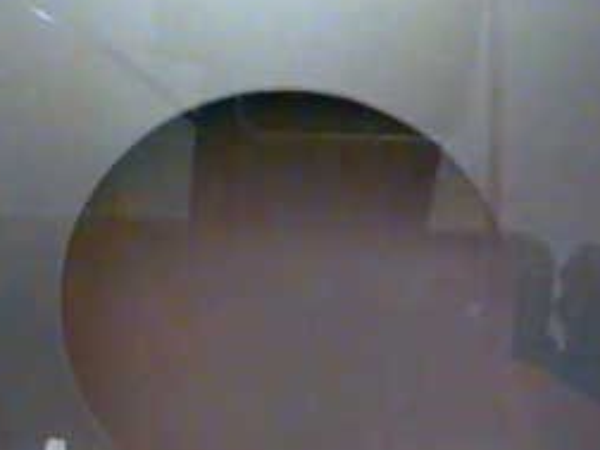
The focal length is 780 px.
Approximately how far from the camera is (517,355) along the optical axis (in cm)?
8.8

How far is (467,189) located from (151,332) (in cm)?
3.8

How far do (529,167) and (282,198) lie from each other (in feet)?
0.087

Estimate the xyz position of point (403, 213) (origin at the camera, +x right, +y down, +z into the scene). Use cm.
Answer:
(1.1, -0.1, 8.4)

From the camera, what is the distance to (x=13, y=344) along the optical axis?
87mm

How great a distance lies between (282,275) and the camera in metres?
0.085

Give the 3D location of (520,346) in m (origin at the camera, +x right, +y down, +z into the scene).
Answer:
(0.025, 0.014, 0.088)

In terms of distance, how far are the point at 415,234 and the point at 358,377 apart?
0.058 ft

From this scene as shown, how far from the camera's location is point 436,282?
8.6 cm

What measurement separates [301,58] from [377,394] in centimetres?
3.8

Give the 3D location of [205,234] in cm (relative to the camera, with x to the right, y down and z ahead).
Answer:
(-1.0, 0.1, 8.4)

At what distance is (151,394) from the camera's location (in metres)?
0.088

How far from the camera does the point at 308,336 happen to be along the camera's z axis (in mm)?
87

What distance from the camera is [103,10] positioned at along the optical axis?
7.8 cm

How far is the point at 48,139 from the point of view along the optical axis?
81mm

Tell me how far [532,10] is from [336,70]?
0.066 feet

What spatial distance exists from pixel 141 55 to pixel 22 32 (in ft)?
0.040

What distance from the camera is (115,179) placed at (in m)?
0.082
